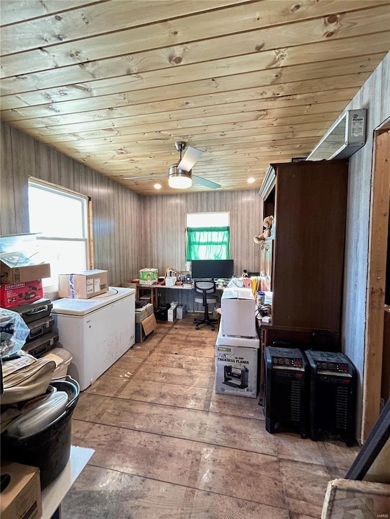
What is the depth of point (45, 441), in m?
0.747
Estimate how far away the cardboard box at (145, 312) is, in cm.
348.4
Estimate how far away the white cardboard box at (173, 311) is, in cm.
433.6
